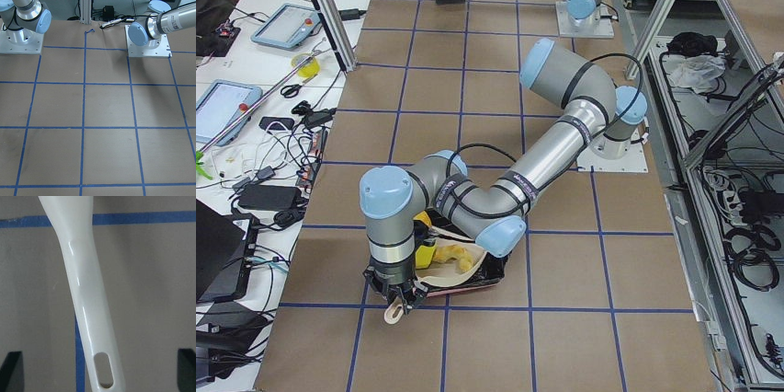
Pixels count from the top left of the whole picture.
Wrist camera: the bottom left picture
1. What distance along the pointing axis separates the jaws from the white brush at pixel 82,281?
The white brush at pixel 82,281 is 3.1 cm ahead.
